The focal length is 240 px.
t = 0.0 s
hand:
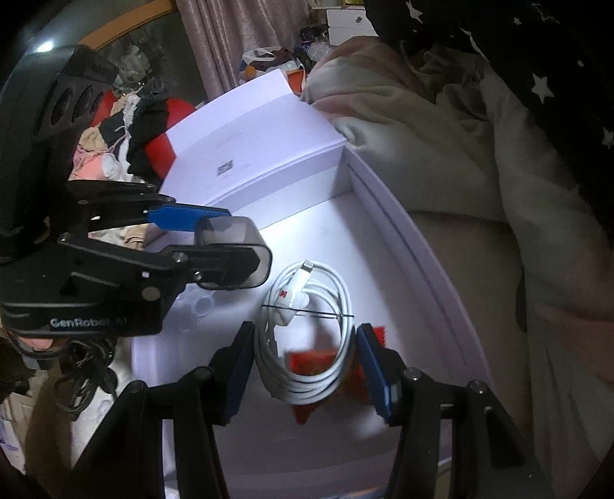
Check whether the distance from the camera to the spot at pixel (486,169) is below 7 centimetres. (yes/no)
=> No
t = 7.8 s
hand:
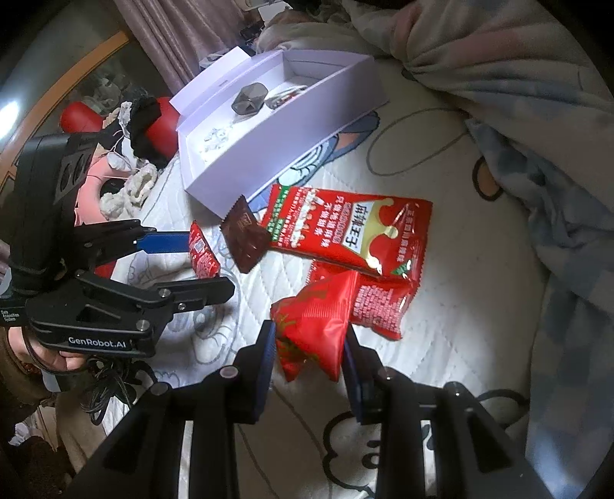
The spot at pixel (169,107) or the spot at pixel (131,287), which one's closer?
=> spot at pixel (131,287)
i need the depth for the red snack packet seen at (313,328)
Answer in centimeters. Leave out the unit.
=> 10.1
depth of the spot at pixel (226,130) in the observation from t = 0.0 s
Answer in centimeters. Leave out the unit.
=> 29.2
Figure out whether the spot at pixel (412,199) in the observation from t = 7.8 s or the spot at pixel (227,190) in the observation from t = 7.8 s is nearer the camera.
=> spot at pixel (412,199) in the observation from t = 7.8 s
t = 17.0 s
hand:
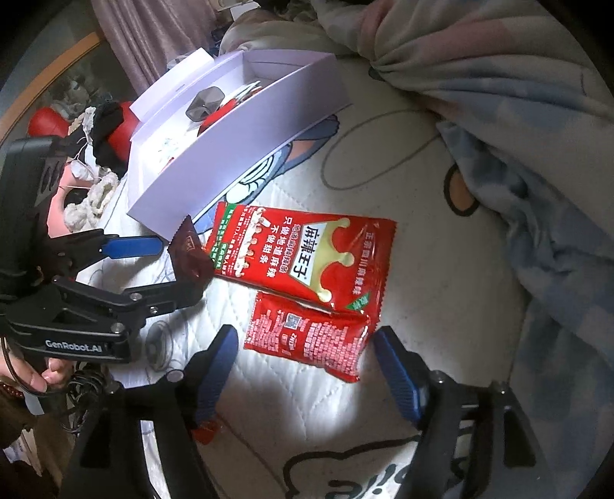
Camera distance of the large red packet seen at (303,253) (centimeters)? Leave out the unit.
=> 14.0
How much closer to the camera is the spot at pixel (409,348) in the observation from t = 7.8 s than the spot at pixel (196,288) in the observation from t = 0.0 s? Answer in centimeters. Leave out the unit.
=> 9.4
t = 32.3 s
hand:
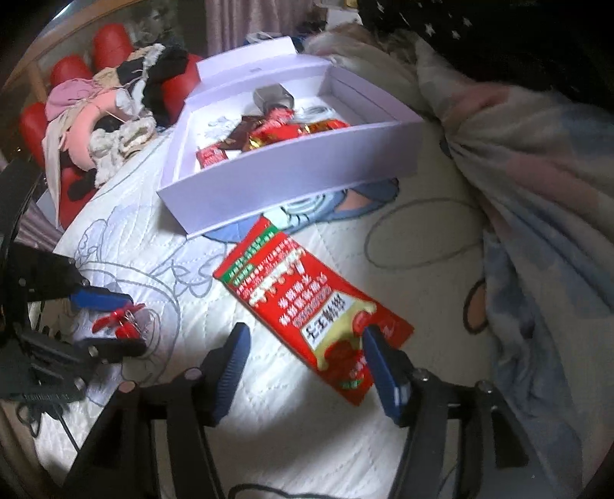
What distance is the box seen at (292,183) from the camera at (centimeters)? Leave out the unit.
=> 17.8
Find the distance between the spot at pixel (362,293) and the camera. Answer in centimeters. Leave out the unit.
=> 14.5
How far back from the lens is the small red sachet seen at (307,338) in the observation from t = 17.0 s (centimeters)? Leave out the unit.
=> 12.4
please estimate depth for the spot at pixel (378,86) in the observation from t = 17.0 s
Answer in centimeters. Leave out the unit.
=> 20.4
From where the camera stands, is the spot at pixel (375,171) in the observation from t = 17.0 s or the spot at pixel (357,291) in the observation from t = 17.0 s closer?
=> spot at pixel (357,291) in the observation from t = 17.0 s
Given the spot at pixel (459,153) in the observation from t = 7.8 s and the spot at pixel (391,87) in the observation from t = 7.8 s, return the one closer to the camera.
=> spot at pixel (459,153) in the observation from t = 7.8 s
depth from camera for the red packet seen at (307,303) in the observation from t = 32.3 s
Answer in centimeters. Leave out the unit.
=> 14.4
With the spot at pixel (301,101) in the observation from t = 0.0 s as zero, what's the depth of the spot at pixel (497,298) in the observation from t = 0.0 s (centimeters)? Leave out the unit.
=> -11.8
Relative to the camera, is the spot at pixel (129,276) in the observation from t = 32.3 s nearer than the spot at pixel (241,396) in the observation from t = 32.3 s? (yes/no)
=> No
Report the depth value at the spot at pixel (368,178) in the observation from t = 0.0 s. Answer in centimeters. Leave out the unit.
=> 16.1
